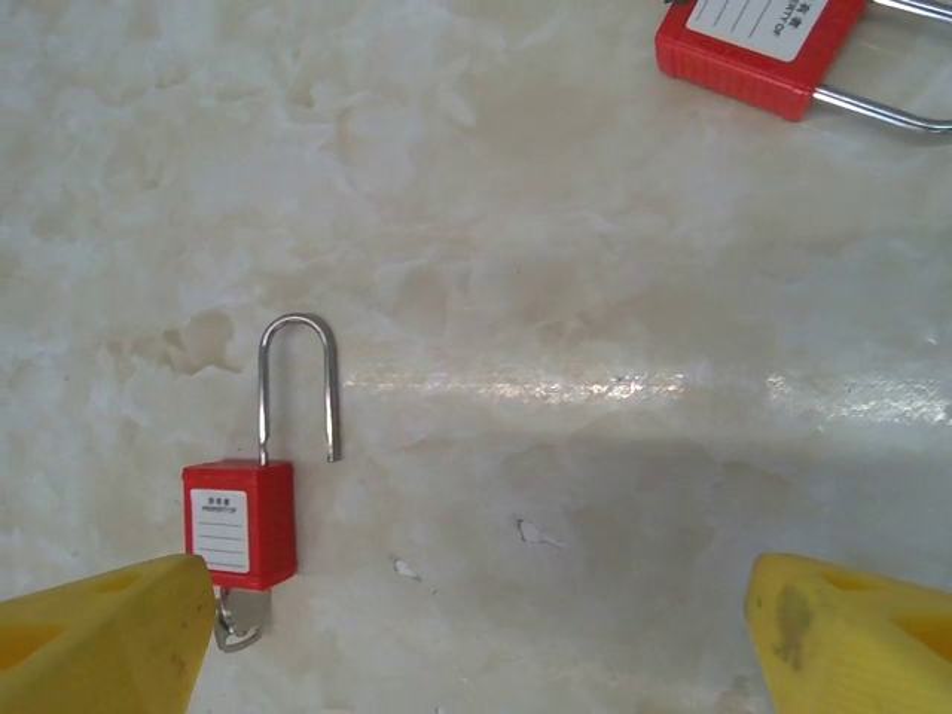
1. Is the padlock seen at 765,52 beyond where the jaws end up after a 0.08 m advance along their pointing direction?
yes
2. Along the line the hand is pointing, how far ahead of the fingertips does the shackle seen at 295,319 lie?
I'd say 6 in.
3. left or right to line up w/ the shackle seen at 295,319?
The shackle seen at 295,319? left.
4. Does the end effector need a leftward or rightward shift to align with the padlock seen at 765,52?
It's right for the padlock seen at 765,52.
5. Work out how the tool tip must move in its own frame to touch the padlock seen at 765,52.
You'd move 3 in to the right, 3 in up and 4 in forward.
